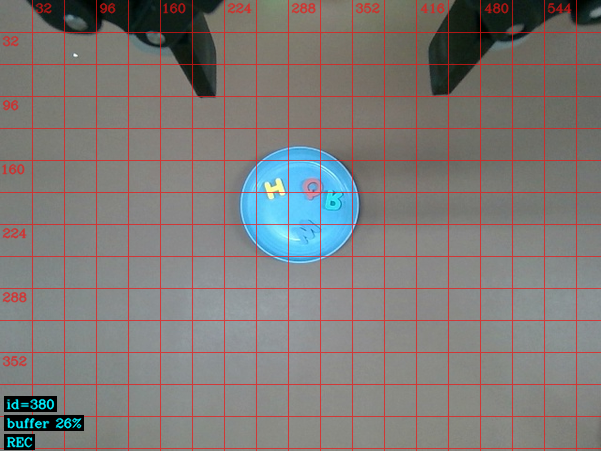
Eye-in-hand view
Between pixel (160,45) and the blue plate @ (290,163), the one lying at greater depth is the blue plate @ (290,163).
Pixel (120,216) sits 628 mm from the camera.
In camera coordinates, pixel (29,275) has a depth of 616 mm.
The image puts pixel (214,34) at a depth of 670 mm.
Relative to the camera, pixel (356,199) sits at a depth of 599 mm.
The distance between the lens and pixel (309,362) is 591 mm.
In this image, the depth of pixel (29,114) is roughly 656 mm.
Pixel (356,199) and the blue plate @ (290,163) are 128 mm apart.
